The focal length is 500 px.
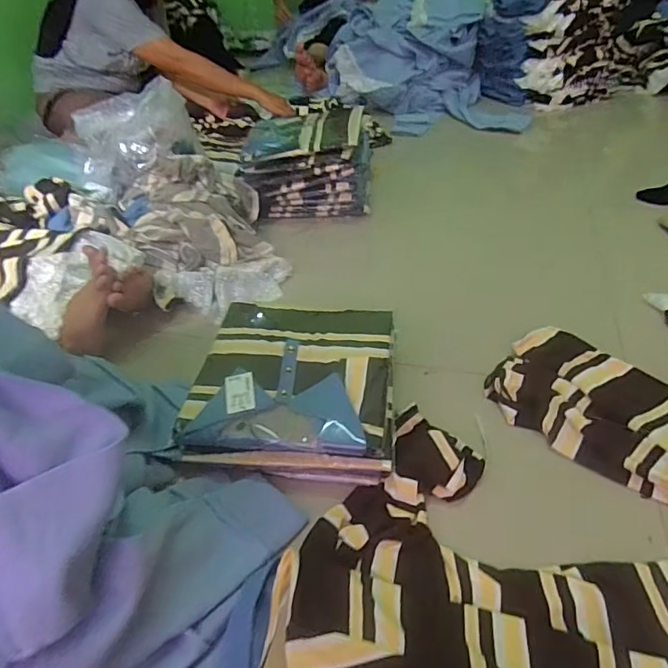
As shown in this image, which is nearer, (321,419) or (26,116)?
(321,419)

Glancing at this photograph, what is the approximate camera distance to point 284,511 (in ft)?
2.013

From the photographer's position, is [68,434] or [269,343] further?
[269,343]

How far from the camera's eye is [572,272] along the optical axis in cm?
95.7

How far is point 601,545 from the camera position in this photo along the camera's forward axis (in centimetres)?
55.3

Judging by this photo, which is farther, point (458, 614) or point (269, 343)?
point (269, 343)

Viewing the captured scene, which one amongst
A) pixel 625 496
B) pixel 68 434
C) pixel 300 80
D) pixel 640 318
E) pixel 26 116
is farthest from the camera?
pixel 300 80

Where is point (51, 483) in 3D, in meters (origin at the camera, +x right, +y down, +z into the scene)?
(-0.228, 0.120, 0.405)

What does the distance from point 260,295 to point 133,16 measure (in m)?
1.087

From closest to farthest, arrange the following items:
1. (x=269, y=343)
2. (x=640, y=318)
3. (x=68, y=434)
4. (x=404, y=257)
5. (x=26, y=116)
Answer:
(x=68, y=434) → (x=269, y=343) → (x=640, y=318) → (x=404, y=257) → (x=26, y=116)

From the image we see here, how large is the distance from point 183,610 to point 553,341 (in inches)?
24.40

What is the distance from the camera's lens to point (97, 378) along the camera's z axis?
63.1 cm

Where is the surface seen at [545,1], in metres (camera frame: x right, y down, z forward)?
(0.610, -0.960, 1.450)

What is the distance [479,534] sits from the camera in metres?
0.577

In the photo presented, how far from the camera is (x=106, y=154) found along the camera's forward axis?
1.241 metres

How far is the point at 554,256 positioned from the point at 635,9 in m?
1.435

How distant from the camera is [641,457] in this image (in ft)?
2.011

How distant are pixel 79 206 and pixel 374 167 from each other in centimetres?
82.8

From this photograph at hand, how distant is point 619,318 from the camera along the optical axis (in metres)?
0.833

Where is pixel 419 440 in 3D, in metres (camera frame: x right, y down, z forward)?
(0.106, 0.133, 0.625)

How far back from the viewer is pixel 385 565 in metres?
0.552

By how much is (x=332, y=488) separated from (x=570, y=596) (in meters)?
0.282

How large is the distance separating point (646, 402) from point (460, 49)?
4.586ft
